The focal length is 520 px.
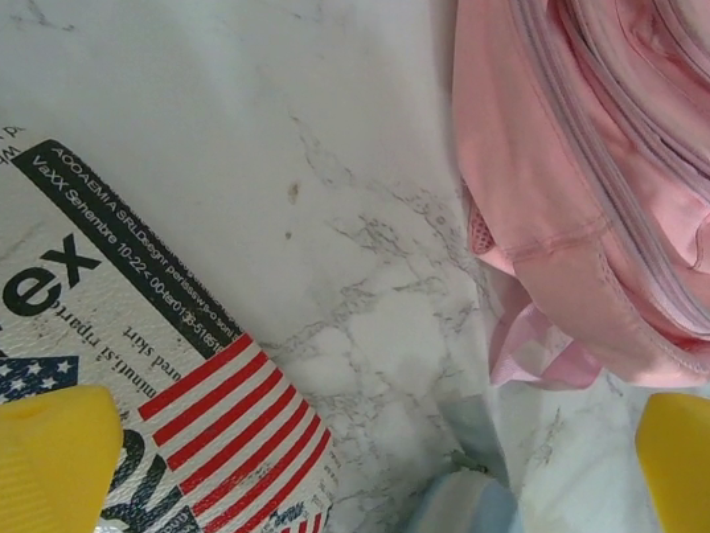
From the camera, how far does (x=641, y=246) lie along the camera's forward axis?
0.692ft

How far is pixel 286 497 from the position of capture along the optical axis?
0.16 metres

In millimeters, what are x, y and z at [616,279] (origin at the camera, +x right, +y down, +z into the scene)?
(114, 6, 221)

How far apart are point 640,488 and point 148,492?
1.257ft

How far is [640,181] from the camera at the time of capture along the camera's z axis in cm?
20.8

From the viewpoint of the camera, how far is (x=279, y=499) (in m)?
0.16

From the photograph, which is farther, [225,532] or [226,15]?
[226,15]

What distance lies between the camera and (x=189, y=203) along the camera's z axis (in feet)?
0.56

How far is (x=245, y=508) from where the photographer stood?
0.15 meters

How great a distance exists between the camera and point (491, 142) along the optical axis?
8.93 inches

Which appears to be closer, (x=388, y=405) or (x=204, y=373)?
(x=204, y=373)

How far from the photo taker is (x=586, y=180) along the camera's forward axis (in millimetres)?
204

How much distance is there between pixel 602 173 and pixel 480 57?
0.07 m

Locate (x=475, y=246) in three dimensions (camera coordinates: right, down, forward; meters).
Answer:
(0.060, -0.010, 0.255)

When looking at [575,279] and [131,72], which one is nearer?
[131,72]

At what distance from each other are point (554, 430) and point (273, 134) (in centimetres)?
24.2

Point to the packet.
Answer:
(111, 377)

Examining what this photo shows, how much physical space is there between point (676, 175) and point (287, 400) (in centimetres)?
17.7
